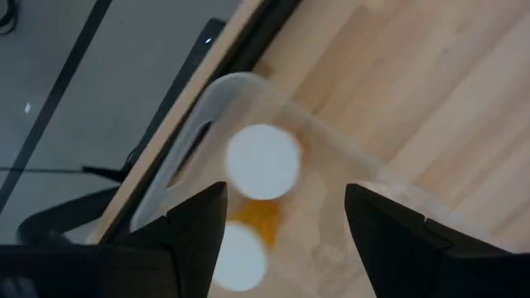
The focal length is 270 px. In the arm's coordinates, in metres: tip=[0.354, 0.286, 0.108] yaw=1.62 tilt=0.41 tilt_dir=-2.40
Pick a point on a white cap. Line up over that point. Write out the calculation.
White cap: at (264, 161)
Spot straight below the gripper: (317, 169)
Gap right in the image ~ -0.024 m
Gap up in the image ~ 0.011 m
Image right, in the arm's axes = (cos(yaw), sin(yaw)) = (cos(1.62), sin(1.62)) = (-0.049, 0.999)
Image up, in the arm's axes = (-sin(yaw), cos(yaw)) = (-0.999, -0.049)
Move = gap right * image right + gap up * image up = -0.024 * (-0.049, 0.999) + 0.011 * (-0.999, -0.049) = (-0.010, -0.025) m
Target = tip + move = (0.354, 0.286) + (-0.010, -0.025) = (0.344, 0.261) m
Length of the move = sqrt((-0.010)**2 + (-0.025)**2) = 0.027 m
Lined up to begin with (within 0.02 m)? 0.027 >= 0.02, so no
